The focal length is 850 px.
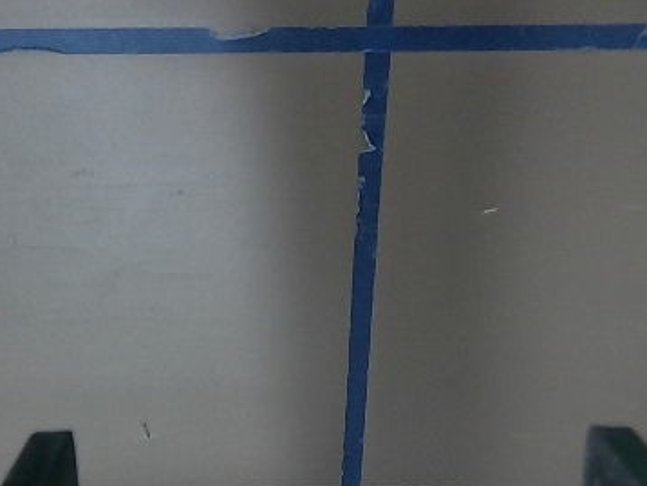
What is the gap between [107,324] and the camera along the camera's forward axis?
37.5 centimetres

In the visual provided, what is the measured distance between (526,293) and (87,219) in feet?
0.63

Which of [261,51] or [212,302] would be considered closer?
[261,51]

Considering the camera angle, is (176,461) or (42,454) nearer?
(42,454)

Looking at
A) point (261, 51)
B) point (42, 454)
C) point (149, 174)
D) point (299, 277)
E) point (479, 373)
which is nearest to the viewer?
point (42, 454)

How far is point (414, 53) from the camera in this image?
323 millimetres

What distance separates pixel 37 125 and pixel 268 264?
0.366 ft

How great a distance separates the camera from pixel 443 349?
39.2 centimetres

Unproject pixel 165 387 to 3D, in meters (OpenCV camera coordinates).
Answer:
(-0.074, 0.068, 0.394)

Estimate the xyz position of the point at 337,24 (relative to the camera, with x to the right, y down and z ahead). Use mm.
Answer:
(5, -82, 316)

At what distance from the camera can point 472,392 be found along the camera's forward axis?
1.333 ft

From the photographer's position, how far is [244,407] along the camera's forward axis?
1.323 feet

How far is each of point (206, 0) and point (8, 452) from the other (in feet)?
0.81

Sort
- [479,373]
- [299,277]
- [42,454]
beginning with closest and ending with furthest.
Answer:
1. [42,454]
2. [299,277]
3. [479,373]

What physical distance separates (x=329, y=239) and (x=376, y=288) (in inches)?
1.29

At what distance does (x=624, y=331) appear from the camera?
0.39 meters

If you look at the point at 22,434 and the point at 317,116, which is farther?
the point at 22,434

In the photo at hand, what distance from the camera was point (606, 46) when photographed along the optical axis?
1.070 feet

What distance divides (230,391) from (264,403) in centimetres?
1.8

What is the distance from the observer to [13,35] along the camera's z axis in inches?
12.21

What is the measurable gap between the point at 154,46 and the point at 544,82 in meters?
0.15

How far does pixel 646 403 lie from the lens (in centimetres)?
41.4

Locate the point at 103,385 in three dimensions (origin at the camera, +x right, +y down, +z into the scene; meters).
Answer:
(-0.103, 0.067, 0.392)
